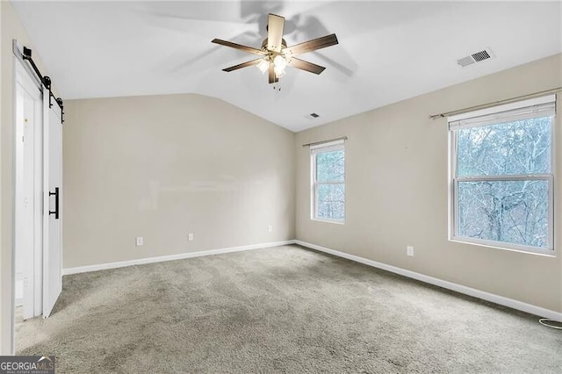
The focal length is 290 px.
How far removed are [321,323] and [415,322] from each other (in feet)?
2.72

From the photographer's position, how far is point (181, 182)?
190 inches

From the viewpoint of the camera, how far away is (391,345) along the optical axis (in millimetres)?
2174

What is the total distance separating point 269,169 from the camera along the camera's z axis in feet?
18.8

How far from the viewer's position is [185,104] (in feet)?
16.0

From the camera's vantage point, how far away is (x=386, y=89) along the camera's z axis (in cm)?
374

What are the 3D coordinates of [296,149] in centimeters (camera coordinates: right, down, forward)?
(32, -79, 602)

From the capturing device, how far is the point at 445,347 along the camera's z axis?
84.5 inches

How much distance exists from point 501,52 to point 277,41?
2109mm

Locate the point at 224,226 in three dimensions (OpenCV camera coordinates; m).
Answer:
(-1.03, 0.71, 5.22)

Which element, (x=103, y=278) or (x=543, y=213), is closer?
(x=543, y=213)

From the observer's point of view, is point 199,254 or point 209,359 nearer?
point 209,359

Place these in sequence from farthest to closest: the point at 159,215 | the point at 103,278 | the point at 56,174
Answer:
1. the point at 159,215
2. the point at 103,278
3. the point at 56,174

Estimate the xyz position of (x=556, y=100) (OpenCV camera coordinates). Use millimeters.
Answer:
(2482, -780, 2578)

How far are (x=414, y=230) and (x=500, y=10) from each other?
248 cm

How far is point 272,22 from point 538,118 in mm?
2665

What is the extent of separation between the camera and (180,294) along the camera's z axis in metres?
3.25

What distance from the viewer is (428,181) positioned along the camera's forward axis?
360cm

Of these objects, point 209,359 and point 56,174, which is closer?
point 209,359

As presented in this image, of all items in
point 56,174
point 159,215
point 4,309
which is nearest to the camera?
point 4,309

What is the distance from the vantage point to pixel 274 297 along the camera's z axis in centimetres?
315

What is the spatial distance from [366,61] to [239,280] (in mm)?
3067

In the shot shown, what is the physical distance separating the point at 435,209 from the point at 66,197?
194 inches
